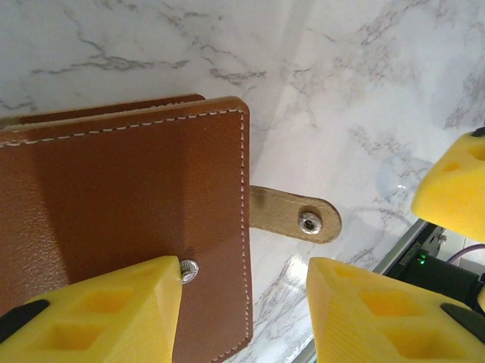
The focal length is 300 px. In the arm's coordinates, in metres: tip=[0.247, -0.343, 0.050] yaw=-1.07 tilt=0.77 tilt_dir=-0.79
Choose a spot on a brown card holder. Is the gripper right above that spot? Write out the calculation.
Brown card holder: at (111, 188)
Going straight down, the gripper lands at: (226, 260)
Offset right in the picture ≈ -0.032 m
Offset up in the picture ≈ 0.033 m
Picture right, in the arm's axes = (cos(yaw), sin(yaw)) = (cos(-1.07), sin(-1.07)) = (0.480, -0.877)
Picture up, in the arm's axes = (-sin(yaw), cos(yaw)) = (0.877, 0.480)
Move = offset right · picture right + offset up · picture up = -0.032 · (0.480, -0.877) + 0.033 · (0.877, 0.480) = (0.014, 0.044) m
Goal = tip + move = (0.247, -0.343) + (0.014, 0.044) = (0.261, -0.299) m
Distance to move = √(0.014² + 0.044²) = 0.046 m
Lined up (within 0.02 m)? 0.046 ≥ 0.02, so no
